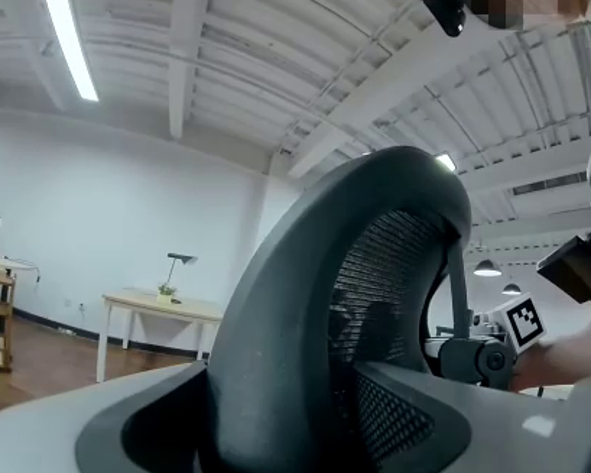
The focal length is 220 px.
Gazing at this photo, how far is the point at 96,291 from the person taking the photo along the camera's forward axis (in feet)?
6.033

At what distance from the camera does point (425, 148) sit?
237.8 cm

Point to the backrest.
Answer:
(302, 362)

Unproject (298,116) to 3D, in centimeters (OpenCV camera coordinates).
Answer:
(4.8, -135.6, 234.5)

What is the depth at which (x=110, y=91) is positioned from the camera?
75.49 inches

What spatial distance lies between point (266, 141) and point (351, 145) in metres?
1.106

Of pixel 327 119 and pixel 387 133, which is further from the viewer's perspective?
pixel 387 133

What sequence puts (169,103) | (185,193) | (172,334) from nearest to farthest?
(169,103) < (172,334) < (185,193)

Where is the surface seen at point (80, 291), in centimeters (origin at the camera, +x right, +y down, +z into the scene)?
(-242.7, 55.7, 174.2)

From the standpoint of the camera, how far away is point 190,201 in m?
2.509

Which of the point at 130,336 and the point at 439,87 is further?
the point at 130,336

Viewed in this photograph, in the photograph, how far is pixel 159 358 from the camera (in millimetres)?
1929

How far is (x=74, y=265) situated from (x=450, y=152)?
4565mm

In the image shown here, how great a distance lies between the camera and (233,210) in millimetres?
2766

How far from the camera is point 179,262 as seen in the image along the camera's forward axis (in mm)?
2367

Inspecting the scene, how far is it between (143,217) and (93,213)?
621mm

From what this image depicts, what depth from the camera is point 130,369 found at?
4.822 feet

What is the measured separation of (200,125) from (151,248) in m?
1.703
